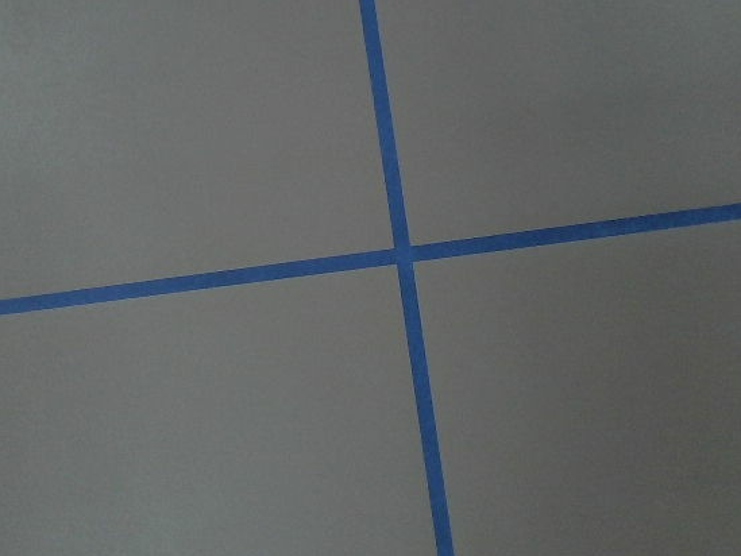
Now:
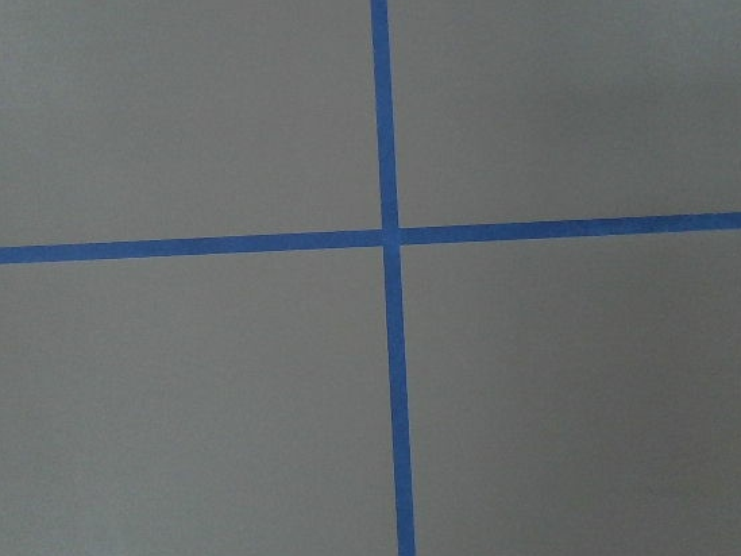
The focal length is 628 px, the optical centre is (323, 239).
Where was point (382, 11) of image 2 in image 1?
[377, 44]
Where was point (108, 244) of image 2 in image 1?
[141, 284]
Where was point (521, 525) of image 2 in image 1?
[554, 524]
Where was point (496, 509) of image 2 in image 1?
[528, 510]
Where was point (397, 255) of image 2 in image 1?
[411, 272]
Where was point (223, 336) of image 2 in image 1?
[253, 361]
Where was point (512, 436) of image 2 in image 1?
[537, 438]
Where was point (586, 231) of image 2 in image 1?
[592, 234]
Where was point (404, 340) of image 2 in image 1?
[424, 353]
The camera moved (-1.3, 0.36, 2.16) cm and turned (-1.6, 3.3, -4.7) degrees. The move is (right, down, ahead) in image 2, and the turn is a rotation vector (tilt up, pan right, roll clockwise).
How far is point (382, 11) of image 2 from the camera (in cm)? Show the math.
Same point in image 1: (377, 44)
Lens distortion: small
Without the rotation = (377, 44) rotated by (1.6, -3.3, 4.7) degrees = (358, 29)
Disparity in x = 358 - 382 = -24 px
Pixels from centre = 358 - 323 = 35 px
Depth = (focal length · move right - pixels from centre · move ahead) / disparity = (628 · (-1.3) - 35 · 2.16) / (-24) = (-816.4 - 75.6) / (-24) = -892 / (-24) = 37.2 cm
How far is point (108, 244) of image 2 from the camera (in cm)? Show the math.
Same point in image 1: (141, 284)
Lens distortion: small
Without the rotation = (141, 284) rotated by (1.6, -3.3, 4.7) degrees = (99, 250)
Disparity in x = 99 - 108 = -9 px, too small to triangulate
Depth ≈ 37.8 cm
